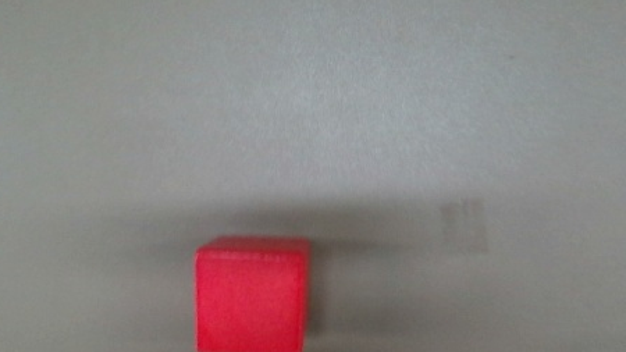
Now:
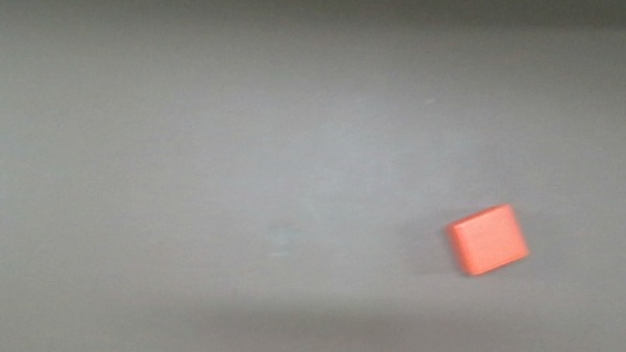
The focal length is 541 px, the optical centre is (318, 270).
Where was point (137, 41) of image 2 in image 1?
out of view
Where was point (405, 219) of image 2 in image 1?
out of view
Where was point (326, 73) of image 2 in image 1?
out of view
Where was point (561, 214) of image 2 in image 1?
out of view
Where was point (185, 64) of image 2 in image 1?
out of view
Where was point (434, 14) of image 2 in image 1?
out of view
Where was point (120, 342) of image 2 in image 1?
out of view
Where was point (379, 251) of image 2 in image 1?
out of view
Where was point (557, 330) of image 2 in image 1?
out of view
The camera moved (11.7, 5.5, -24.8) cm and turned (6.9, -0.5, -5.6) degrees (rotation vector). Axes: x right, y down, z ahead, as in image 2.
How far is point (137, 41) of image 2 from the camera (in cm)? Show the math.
Match in image 1: out of view, so can't triangulate
Depth by eye: about 52.6 cm
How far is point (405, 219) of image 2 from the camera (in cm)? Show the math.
Match in image 1: out of view, so can't triangulate
Depth by eye: about 52.6 cm
